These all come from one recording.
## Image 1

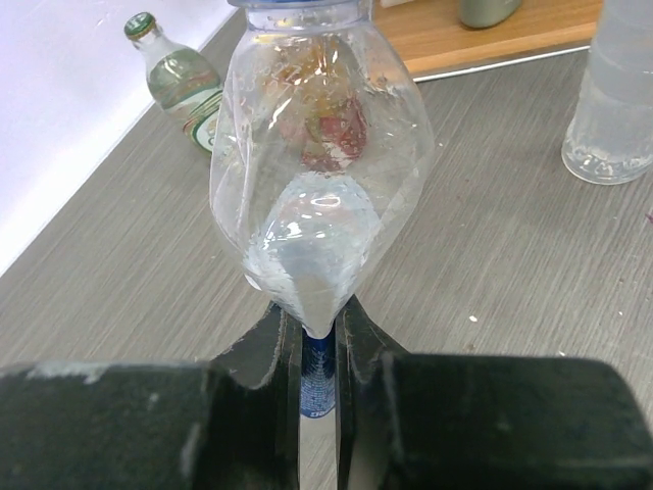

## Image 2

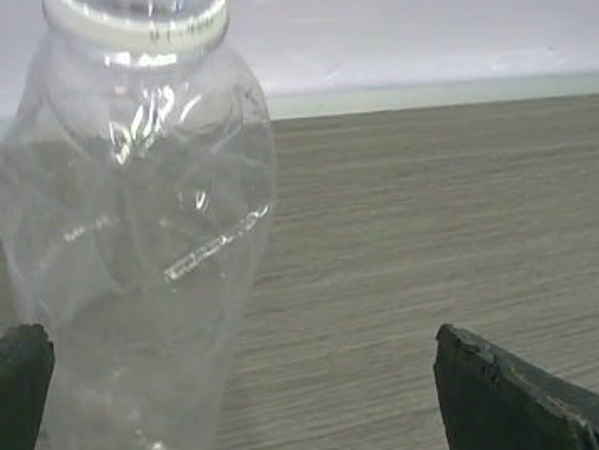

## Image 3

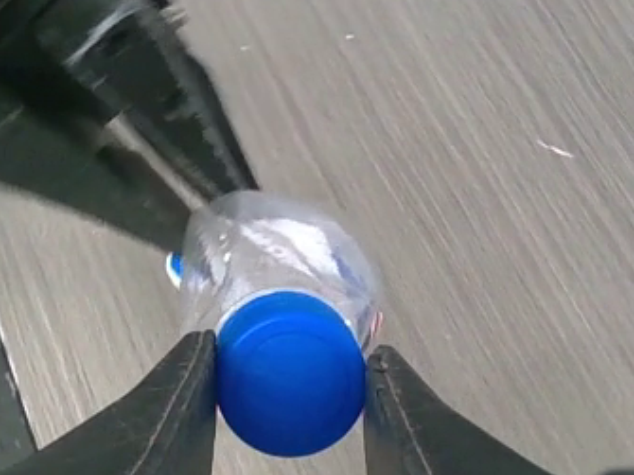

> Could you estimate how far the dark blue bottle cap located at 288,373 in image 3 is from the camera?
13.9 cm
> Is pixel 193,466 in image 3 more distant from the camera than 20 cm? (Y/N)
N
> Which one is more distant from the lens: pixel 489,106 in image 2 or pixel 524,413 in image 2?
pixel 489,106 in image 2
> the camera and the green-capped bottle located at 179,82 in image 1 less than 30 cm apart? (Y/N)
N
